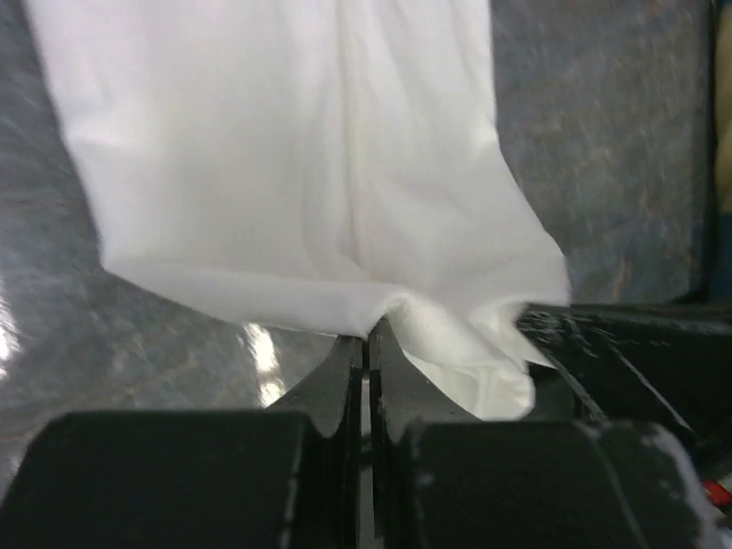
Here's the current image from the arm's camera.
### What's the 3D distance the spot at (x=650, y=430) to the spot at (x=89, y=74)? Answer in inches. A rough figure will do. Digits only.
9

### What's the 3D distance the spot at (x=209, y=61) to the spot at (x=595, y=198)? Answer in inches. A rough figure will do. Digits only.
12

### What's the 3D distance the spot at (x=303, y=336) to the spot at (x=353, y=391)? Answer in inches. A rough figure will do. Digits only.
7

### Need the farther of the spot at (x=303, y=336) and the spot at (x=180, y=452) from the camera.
spot at (x=303, y=336)

